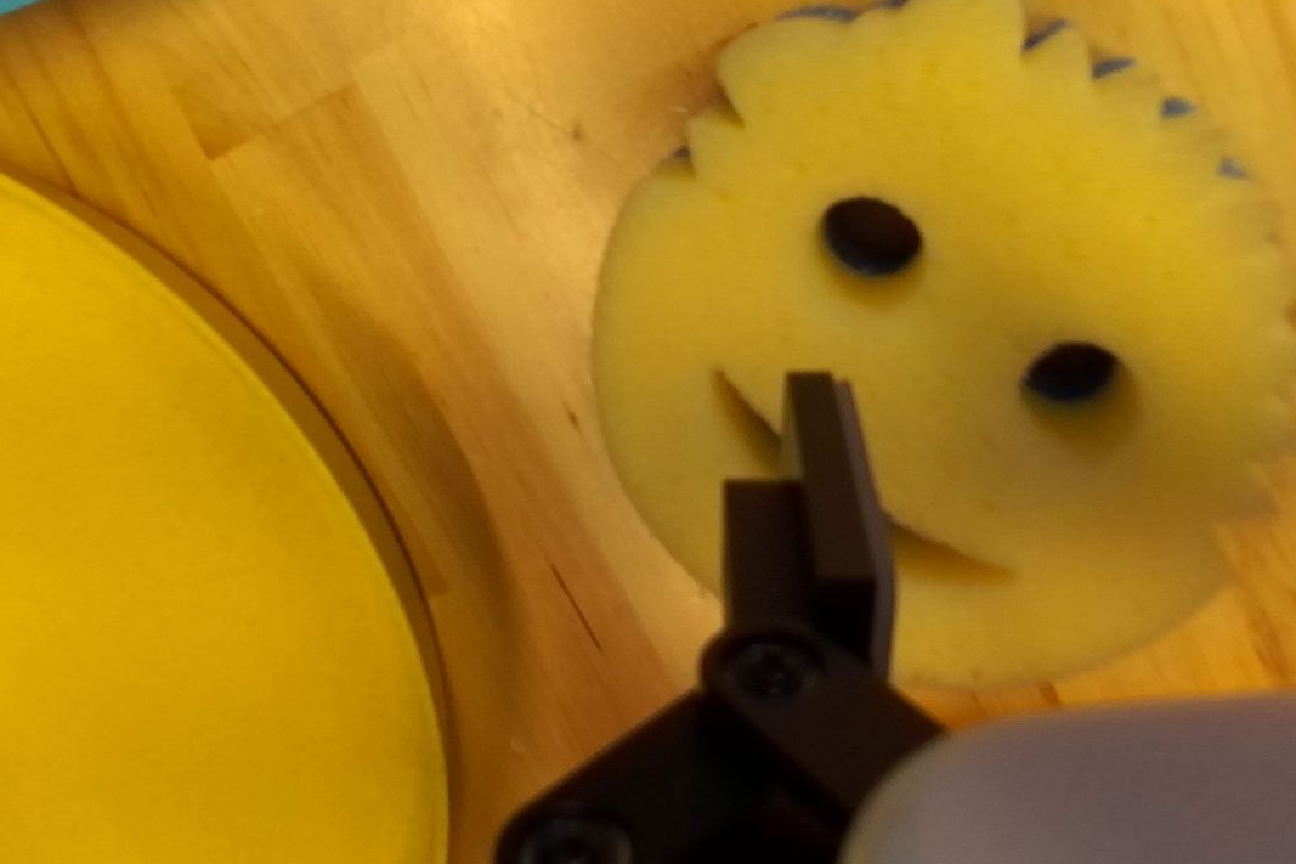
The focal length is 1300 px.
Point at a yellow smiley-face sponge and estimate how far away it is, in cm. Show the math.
Pixel: (977, 325)
Edge pixels: (673, 157), (1236, 518)
Size in pixels = √((1236 − 673)² + (518 − 157)²) = 669 px
True size ≈ 9.5 cm
Distance = focal length × true size ÷ size in pixels = 1300 × 9.5 ÷ 669 = 18.5 cm
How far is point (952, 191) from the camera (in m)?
0.17
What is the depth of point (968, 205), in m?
0.17
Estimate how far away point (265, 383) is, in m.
0.23
